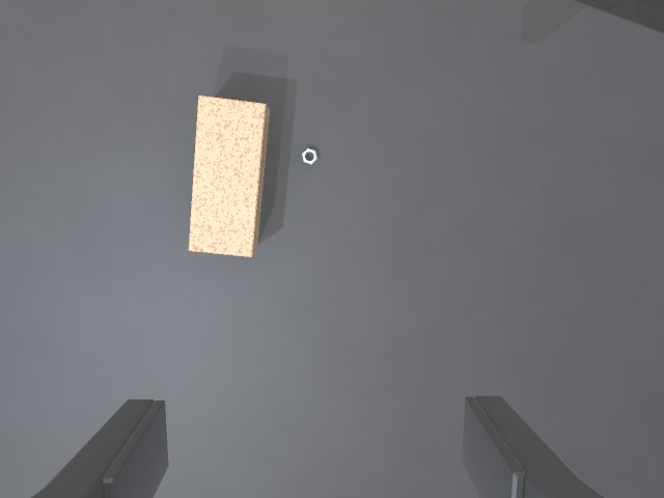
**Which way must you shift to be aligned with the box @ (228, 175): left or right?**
left

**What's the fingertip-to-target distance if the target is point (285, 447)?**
32.1 centimeters

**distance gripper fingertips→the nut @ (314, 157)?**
26.7 centimeters

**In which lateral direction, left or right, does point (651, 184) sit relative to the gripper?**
right

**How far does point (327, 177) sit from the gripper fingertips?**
27.0 centimeters

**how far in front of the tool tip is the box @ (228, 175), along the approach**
22.2 centimeters

